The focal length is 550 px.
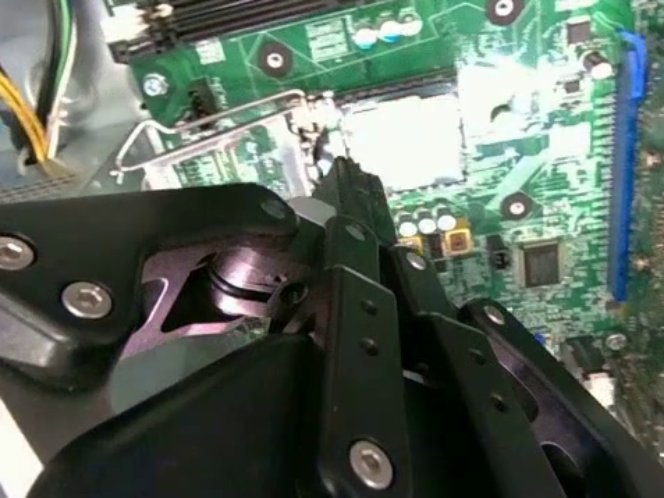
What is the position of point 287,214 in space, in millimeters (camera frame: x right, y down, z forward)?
(-9, -7, 116)

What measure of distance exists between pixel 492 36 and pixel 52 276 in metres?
0.156

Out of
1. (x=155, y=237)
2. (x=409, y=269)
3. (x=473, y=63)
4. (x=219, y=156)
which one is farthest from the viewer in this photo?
(x=219, y=156)

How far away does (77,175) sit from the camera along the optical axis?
0.174m

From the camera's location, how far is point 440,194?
0.692ft

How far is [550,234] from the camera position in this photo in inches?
8.69

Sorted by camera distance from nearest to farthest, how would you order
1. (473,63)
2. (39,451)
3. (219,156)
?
(39,451)
(473,63)
(219,156)

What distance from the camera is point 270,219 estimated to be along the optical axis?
0.363 feet

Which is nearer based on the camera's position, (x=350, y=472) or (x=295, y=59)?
(x=350, y=472)

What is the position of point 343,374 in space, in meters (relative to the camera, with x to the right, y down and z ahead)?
(0.001, 0.017, 0.076)

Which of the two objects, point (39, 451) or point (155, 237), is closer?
point (39, 451)

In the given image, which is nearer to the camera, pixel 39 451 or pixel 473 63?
pixel 39 451

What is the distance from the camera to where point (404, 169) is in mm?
199

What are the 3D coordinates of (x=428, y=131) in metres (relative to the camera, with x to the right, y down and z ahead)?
(0.033, -0.041, 0.190)

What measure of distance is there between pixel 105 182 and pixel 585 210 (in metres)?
0.175

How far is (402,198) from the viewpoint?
0.211 m

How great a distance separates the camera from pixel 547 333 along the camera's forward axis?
0.821 feet

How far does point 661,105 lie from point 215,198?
0.448ft

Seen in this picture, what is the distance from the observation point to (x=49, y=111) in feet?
0.599

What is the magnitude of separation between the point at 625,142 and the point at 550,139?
0.078 feet

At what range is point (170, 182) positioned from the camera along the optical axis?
20.9cm

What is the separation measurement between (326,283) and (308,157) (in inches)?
4.17
